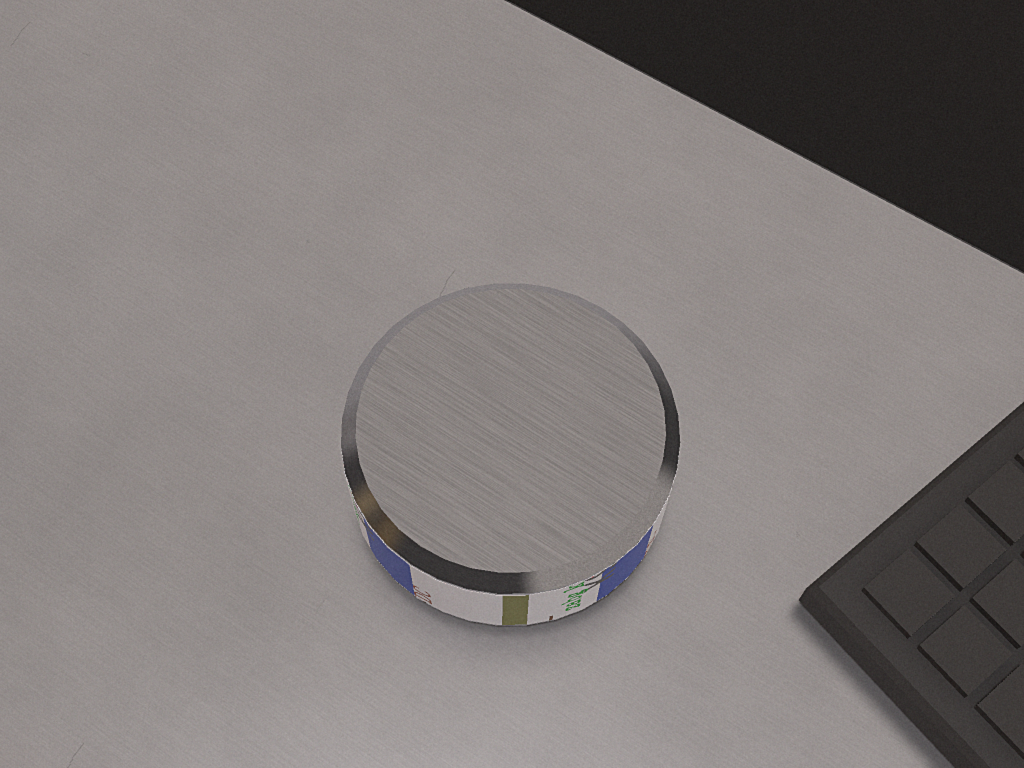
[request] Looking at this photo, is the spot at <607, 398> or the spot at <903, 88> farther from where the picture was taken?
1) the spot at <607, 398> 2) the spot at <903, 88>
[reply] 2)
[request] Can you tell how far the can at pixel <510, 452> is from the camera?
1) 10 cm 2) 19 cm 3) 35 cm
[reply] 3)
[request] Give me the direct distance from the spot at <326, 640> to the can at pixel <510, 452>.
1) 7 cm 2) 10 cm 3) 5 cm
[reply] 1)
